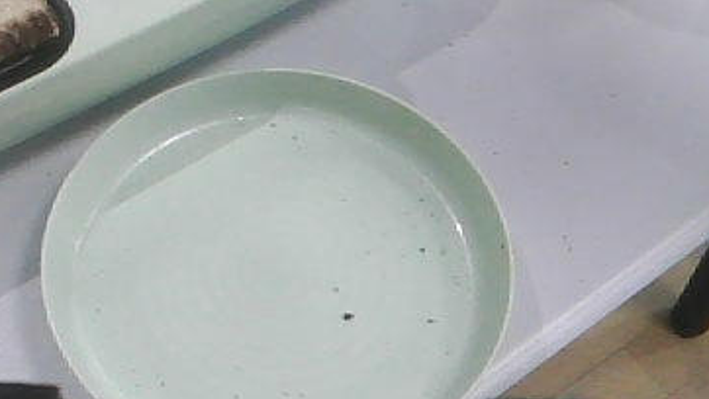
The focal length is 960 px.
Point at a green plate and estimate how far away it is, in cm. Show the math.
Position in the image: (279, 255)
Edge pixels: (44, 273), (510, 273)
Size in pixels = 510 - 44 = 466 px
Actual size ≈ 18.3 cm
Distance = focal length × actual size / size in pixels = 960 × 18.3 / 466 = 37.7 cm
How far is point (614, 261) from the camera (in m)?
0.404
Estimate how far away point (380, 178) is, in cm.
41.7
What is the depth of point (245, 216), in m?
0.406
